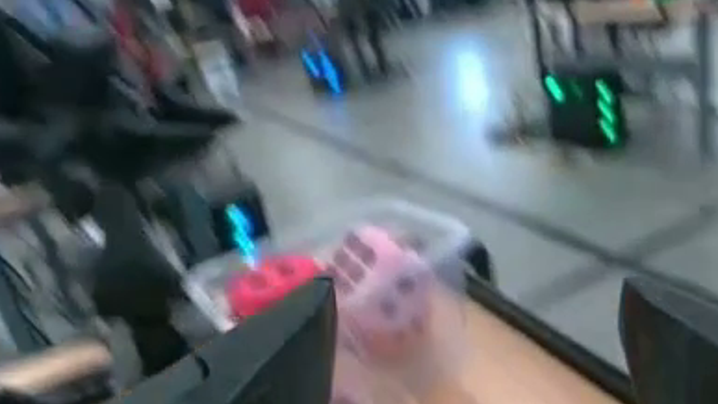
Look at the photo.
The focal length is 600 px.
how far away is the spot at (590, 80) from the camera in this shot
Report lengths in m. 3.535
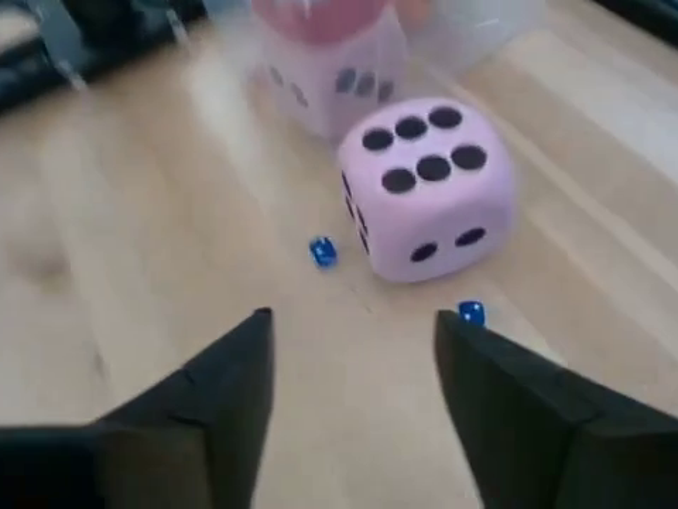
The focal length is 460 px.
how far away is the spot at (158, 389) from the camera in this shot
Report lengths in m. 0.066
